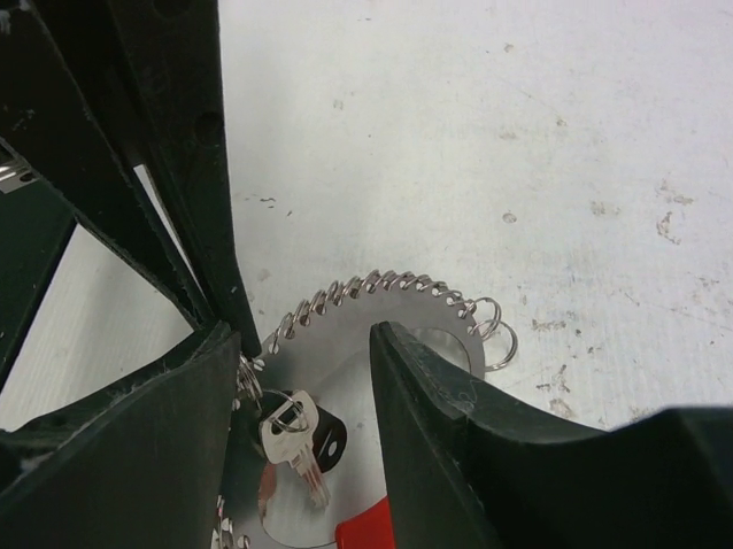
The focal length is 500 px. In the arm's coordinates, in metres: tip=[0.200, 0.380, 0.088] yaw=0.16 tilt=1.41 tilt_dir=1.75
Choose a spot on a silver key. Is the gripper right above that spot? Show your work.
Silver key: at (284, 433)
Spot straight below the gripper: (315, 382)
Error right in the image ≈ -0.010 m
Error up in the image ≈ -0.021 m
Image right, in the arm's axes = (cos(yaw), sin(yaw)) = (cos(0.16), sin(0.16)) = (0.987, 0.159)
Image up, in the arm's axes = (-sin(yaw), cos(yaw)) = (-0.159, 0.987)
Move = error right × image right + error up × image up = -0.010 × (0.987, 0.159) + (-0.021) × (-0.159, 0.987) = (-0.007, -0.022) m
Target = tip + move = (0.200, 0.380) + (-0.007, -0.022) = (0.193, 0.358) m
Distance to move = √((-0.007)² + (-0.022)²) = 0.023 m
Lined up (within 0.02 m)? 0.023 ≥ 0.02, so no
